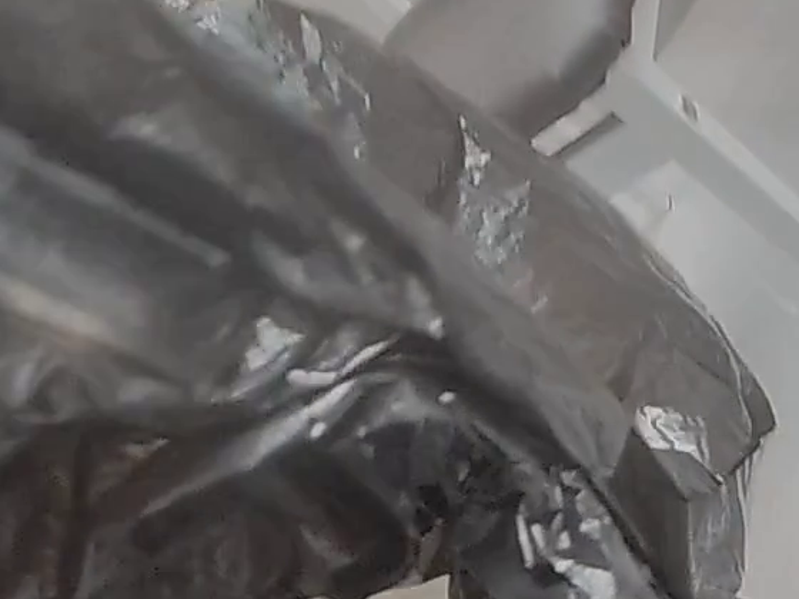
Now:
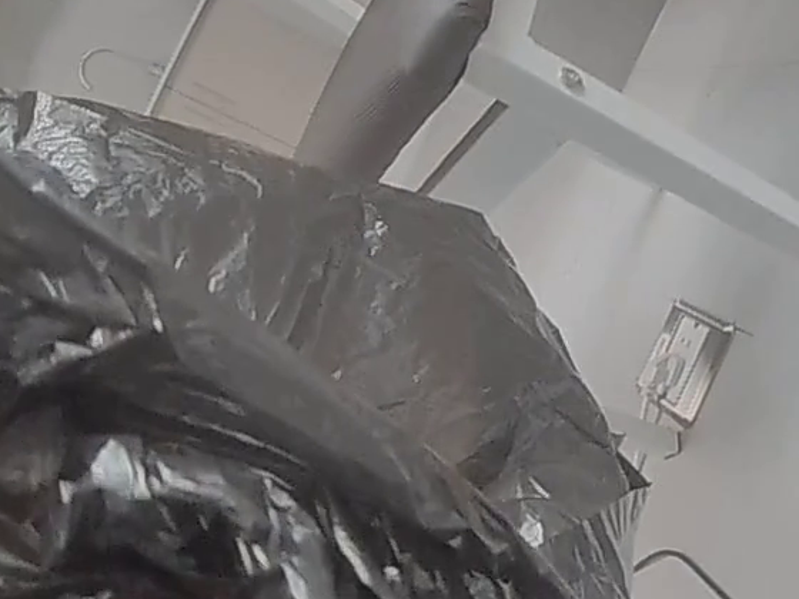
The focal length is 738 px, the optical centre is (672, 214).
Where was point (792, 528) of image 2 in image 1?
[782, 551]
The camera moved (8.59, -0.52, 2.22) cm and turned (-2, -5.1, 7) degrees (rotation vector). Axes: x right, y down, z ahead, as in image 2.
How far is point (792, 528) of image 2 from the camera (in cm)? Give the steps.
Match in image 1: (782, 551)
Lens distortion: too large to triangulate
Estimated depth ≈ 59.2 cm
